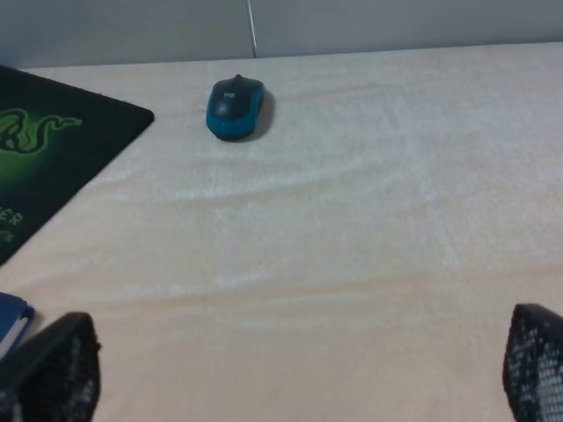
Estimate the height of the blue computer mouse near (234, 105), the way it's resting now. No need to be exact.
As it sits, the blue computer mouse near (234, 105) is 4cm tall.
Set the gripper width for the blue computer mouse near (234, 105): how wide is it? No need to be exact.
The blue computer mouse near (234, 105) measures 5cm across.
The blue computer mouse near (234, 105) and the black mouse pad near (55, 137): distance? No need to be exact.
Straight-line distance, the blue computer mouse near (234, 105) to the black mouse pad near (55, 137): 21cm.
